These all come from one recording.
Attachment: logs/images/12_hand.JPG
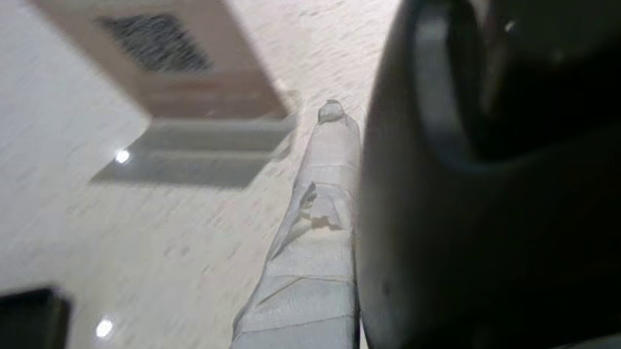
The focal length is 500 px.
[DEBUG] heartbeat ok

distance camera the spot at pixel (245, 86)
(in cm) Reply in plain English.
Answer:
Roughly 27.3cm.
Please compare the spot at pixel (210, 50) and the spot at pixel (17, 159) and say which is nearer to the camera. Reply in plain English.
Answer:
The spot at pixel (210, 50), it seems.
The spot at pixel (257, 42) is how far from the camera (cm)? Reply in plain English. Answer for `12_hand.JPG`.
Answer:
That's 35.0cm.
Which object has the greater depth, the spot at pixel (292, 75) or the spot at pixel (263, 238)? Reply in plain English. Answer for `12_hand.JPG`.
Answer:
The spot at pixel (292, 75), I'd say.
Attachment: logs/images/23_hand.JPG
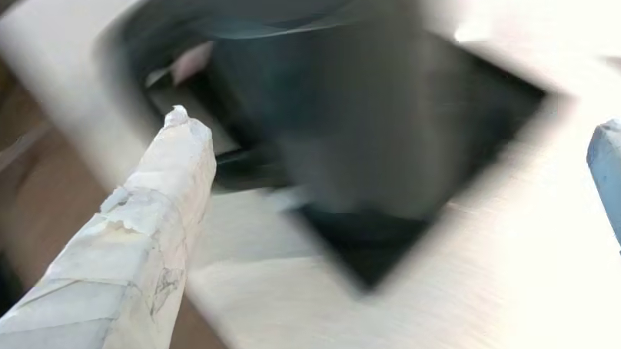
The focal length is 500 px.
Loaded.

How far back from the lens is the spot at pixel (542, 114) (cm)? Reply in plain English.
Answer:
The depth is 42.6cm.
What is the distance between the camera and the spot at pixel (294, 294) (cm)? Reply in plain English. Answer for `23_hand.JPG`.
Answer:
About 41.4cm from the camera.
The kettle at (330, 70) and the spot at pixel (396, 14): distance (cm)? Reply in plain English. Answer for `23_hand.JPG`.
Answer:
Looks like 4.1cm.
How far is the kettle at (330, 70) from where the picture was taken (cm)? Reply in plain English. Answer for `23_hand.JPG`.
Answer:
Maybe 24.1cm.
